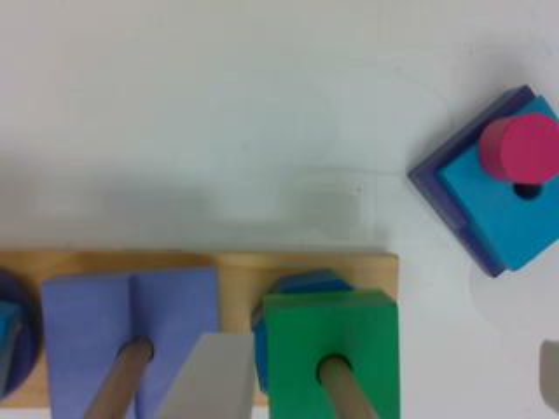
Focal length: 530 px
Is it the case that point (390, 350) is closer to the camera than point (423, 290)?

Yes.

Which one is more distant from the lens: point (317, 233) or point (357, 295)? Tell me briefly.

Looking at point (317, 233) and point (357, 295), the one further back is point (317, 233).

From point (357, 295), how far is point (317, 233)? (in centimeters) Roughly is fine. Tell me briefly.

The segment joining point (357, 295) and point (317, 233) has a length of 7cm.

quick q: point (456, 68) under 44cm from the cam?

Yes.

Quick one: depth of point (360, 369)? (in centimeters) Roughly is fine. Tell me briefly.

Point (360, 369) sits 23cm from the camera.

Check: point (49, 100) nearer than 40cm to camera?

Yes.

